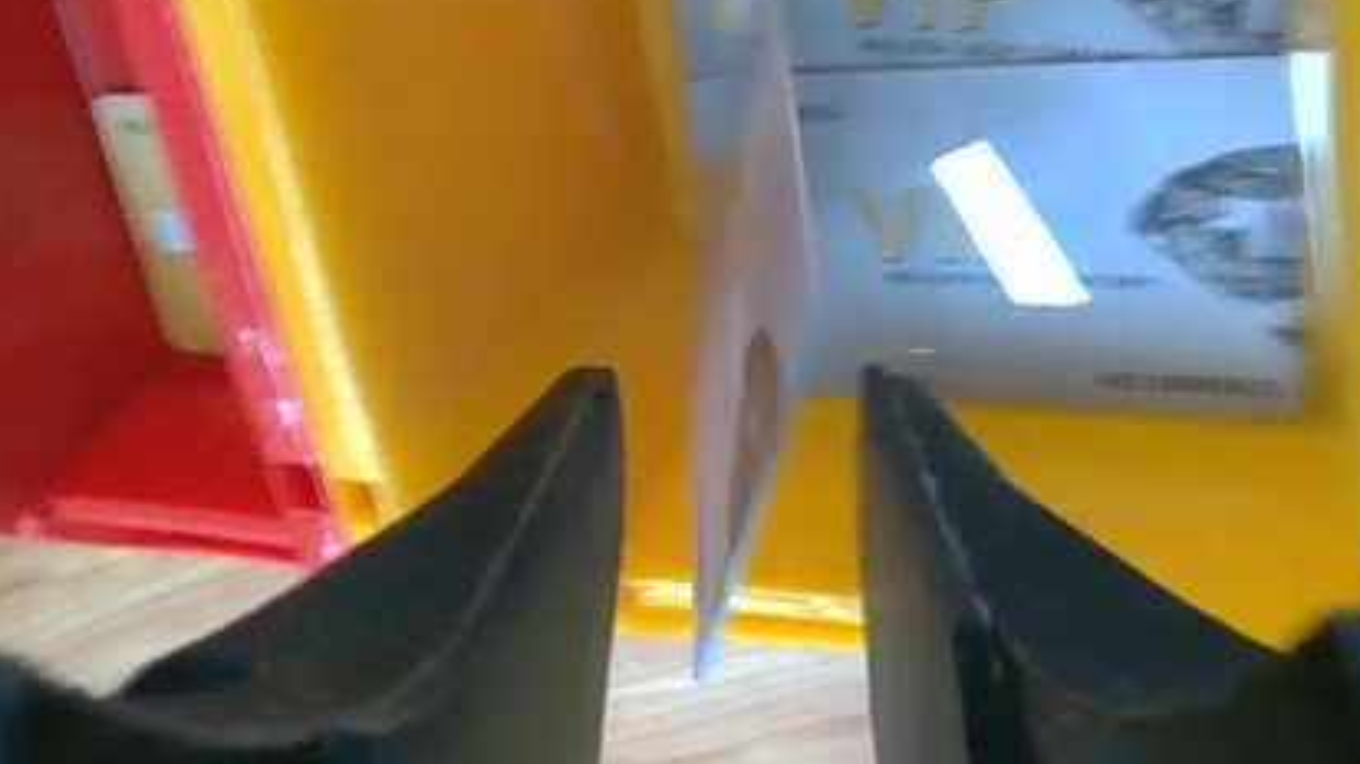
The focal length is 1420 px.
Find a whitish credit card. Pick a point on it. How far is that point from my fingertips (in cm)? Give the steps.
Where the fingertips would meet: pixel (679, 404), depth ~ 14.9 cm
Whitish credit card: pixel (1055, 205), depth ~ 19.6 cm
Forward = object depth - fingertip depth = 19.6 - 14.9 = 4.7 cm
Right of the fingertips ~ 5.0 cm
Down from the fingertips ~ -2.2 cm
Distance = sqrt(forward**2 + right**2 + down**2) = sqrt(4.7**2 + 5.0**2 + (-2.2)**2) = 7.2 cm
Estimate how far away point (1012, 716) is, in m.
0.06
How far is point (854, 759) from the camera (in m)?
0.27
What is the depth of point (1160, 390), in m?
0.20
